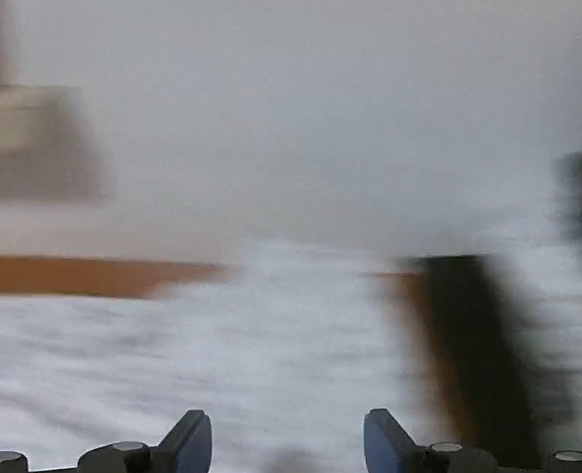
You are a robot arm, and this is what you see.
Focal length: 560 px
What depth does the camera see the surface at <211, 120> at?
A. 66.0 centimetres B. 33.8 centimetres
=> B
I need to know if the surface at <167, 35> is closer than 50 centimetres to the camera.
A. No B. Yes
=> B
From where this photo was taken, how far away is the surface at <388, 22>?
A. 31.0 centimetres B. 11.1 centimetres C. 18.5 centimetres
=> A
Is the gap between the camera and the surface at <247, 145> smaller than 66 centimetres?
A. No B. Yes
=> B
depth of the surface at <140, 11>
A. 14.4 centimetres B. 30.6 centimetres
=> B
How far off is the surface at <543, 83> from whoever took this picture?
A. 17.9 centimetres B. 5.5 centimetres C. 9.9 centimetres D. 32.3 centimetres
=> D
